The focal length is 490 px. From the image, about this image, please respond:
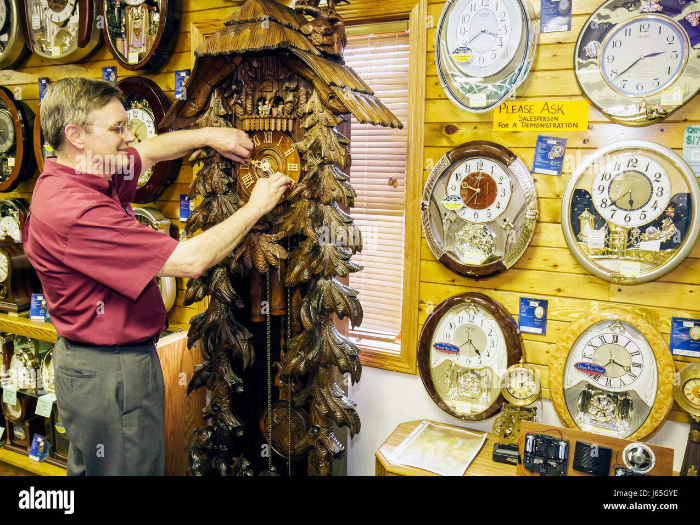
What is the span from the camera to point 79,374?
173 cm

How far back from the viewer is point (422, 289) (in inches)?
87.6

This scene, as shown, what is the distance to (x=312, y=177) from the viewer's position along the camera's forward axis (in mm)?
1660

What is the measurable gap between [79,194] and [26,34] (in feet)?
7.32

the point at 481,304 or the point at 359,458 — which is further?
the point at 359,458

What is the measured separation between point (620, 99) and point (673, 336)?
34.5 inches

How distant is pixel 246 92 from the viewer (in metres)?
1.81

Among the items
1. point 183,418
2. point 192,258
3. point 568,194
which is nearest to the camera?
point 192,258

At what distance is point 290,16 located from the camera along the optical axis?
1763 millimetres

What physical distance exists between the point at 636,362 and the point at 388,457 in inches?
38.5

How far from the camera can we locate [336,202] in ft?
5.77

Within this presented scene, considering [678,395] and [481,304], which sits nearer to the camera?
[678,395]

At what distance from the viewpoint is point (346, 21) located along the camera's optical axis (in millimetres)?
2248

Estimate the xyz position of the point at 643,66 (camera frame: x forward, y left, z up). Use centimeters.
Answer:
(172, -102, 68)

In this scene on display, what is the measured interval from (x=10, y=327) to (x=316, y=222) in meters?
2.33

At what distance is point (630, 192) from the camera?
69.9 inches

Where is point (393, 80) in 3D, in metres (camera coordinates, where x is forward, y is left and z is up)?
(2.29, -0.20, 0.85)

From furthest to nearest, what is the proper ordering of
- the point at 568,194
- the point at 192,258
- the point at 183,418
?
the point at 183,418 → the point at 568,194 → the point at 192,258

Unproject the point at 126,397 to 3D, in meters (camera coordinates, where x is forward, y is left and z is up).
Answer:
(1.73, 0.79, -0.48)

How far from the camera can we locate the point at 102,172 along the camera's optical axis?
1765 millimetres

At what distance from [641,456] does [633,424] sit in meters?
0.19

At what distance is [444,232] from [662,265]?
0.79 metres
